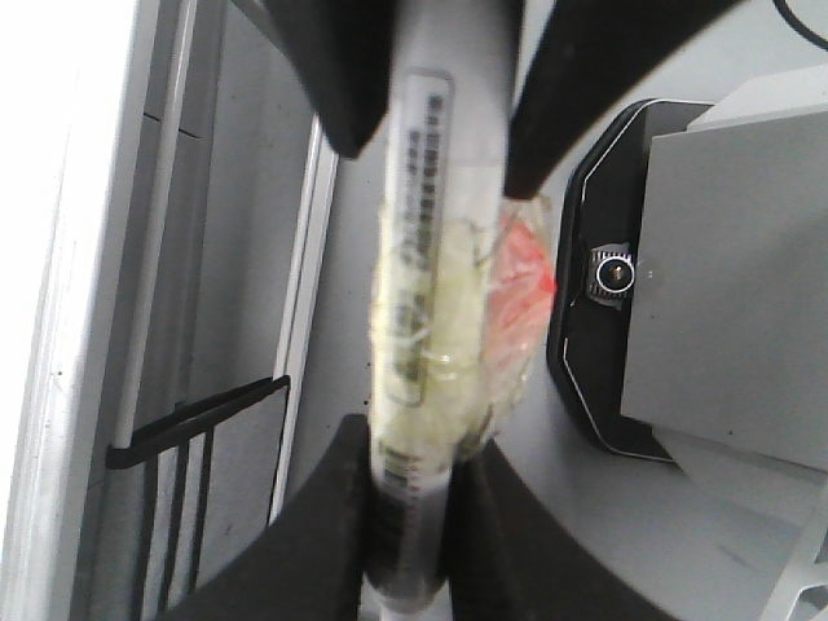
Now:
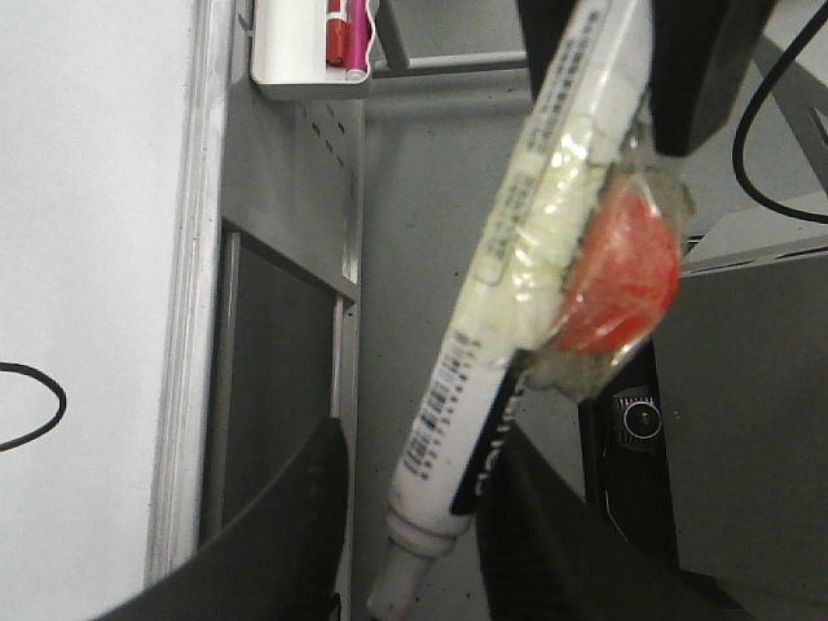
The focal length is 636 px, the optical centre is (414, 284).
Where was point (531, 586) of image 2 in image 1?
on the gripper
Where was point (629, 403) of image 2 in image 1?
[606, 257]
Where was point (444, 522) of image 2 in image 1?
moved
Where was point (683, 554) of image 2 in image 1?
[626, 402]
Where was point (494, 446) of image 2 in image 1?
on the gripper
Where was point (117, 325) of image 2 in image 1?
out of view
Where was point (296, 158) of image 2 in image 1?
out of view
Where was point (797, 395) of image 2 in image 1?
[771, 254]
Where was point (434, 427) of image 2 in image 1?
moved
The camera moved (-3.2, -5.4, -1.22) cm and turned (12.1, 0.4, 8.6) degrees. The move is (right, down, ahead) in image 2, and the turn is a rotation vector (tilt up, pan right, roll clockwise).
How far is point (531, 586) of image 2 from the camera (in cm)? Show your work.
Same point in image 1: it moves with the camera, so can't triangulate
Depth by eye ≈ 7.6 cm
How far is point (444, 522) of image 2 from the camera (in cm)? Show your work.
Same point in image 1: it moved, so can't triangulate
Depth by eye ≈ 9.9 cm
